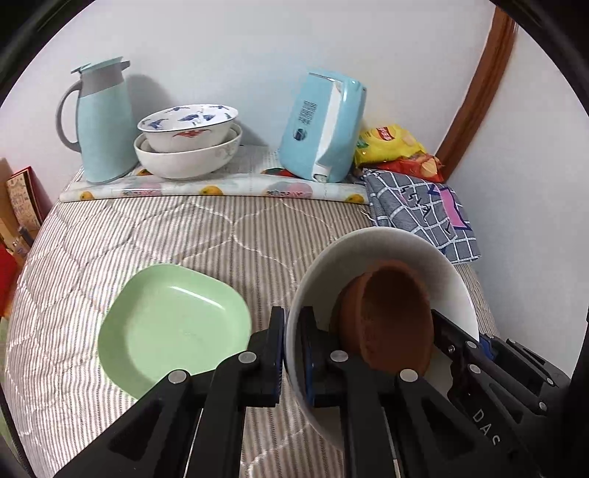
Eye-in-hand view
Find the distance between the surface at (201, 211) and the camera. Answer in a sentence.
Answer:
From the viewpoint of this photo, the surface at (201, 211) is 0.317 m away.
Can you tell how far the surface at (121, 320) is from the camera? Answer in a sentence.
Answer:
The photo places the surface at (121, 320) at a depth of 0.177 m.
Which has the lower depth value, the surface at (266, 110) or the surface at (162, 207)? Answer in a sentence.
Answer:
Of the surface at (266, 110) and the surface at (162, 207), the one in front from the camera's view is the surface at (162, 207).
